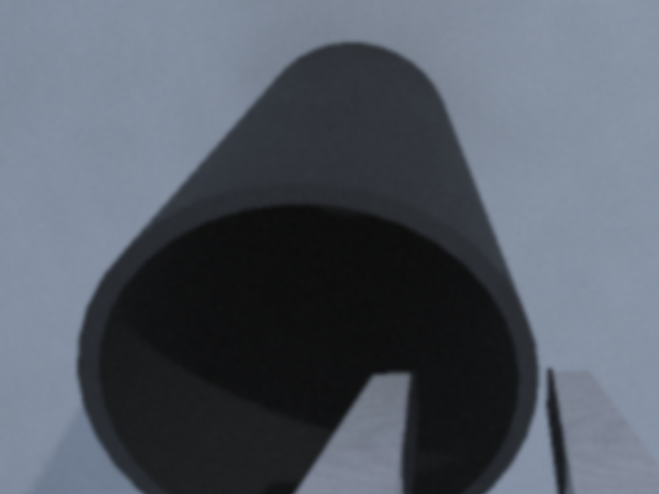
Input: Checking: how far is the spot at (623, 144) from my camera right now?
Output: About 22 centimetres from the camera.
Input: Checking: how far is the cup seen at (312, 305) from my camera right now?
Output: About 20 centimetres from the camera.
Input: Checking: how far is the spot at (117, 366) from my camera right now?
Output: About 14 centimetres from the camera.
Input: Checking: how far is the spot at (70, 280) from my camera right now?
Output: About 25 centimetres from the camera.
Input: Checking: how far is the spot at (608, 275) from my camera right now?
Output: About 24 centimetres from the camera.
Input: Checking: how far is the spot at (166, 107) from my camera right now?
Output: About 23 centimetres from the camera.
